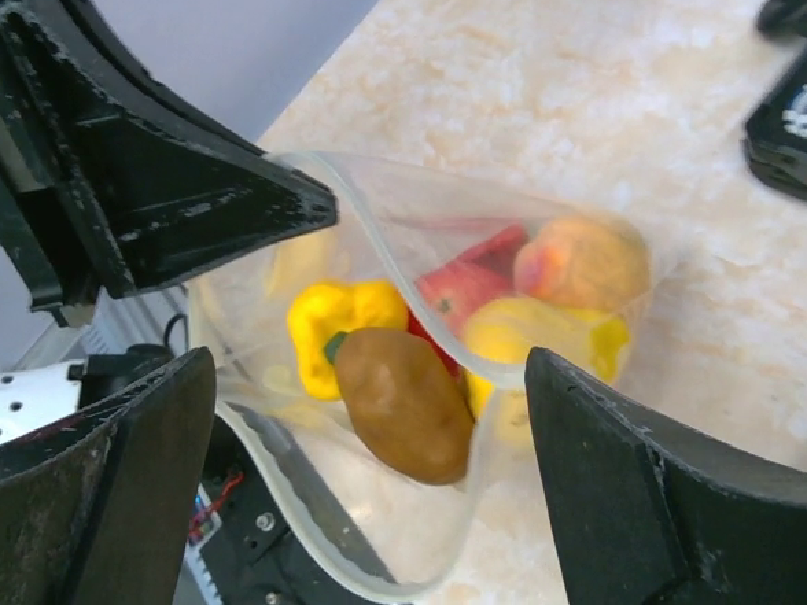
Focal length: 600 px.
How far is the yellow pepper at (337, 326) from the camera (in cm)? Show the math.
True size ≈ 7.0 cm
Endpoints: (299, 366), (381, 281)
Size in pixels = √((381 - 299)² + (366 - 281)²) = 118 px
Distance = focal length · true size / size in pixels = 600 · 7.0 / 118 = 35.6 cm
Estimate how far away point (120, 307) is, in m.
0.64
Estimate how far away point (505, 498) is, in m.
0.39
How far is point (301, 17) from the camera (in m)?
0.67
